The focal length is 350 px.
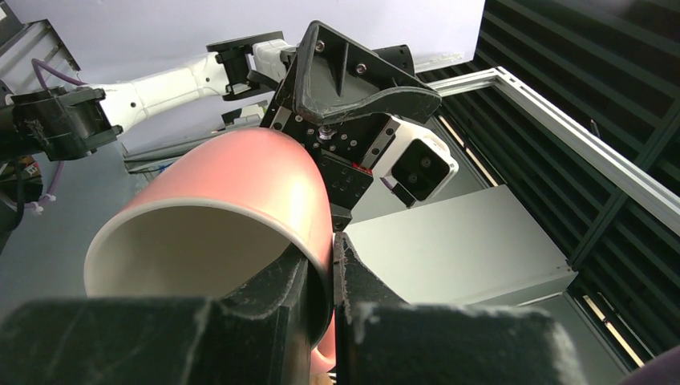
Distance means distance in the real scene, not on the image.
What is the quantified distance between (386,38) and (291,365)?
86.7cm

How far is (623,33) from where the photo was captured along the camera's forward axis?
189.9 cm

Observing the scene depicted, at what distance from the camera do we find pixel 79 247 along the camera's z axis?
554 mm

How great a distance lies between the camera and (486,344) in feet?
0.100

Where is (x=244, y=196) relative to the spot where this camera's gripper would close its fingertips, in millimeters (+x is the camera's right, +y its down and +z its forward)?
(-23, -17, -46)

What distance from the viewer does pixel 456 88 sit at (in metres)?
0.848

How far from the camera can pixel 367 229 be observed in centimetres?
304.0

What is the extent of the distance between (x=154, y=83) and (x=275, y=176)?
0.443 m

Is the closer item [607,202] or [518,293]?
[607,202]

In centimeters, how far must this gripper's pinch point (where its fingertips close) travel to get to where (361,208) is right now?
308.9

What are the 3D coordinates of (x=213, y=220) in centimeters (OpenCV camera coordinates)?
(-6.4, 1.2, 17.7)

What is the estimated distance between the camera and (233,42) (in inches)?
21.55

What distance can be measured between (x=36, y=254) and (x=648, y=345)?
3.365 metres

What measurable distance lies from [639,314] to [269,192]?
3250 millimetres

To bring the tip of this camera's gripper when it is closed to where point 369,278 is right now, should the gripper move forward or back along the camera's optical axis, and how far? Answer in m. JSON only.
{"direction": "back", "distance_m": 0.059}

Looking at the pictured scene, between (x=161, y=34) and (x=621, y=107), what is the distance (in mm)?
2429

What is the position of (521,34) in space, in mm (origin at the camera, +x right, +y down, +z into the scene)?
(1368, -1206, 2559)

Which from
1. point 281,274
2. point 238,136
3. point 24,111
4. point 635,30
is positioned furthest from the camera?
point 635,30

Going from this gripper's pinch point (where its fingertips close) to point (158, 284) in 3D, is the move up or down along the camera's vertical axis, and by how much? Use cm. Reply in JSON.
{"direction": "down", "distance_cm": 2.0}

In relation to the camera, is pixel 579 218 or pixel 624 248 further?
pixel 579 218

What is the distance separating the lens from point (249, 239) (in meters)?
0.184

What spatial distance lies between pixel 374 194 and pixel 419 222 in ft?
1.684

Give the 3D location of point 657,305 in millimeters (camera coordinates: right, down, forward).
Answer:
(2124, 725, 2277)

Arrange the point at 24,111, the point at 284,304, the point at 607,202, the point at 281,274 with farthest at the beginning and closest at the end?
1. the point at 607,202
2. the point at 24,111
3. the point at 281,274
4. the point at 284,304

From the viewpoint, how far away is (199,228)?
0.167m

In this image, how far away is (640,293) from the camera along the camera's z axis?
2363 millimetres

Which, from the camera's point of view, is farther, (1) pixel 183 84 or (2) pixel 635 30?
(2) pixel 635 30
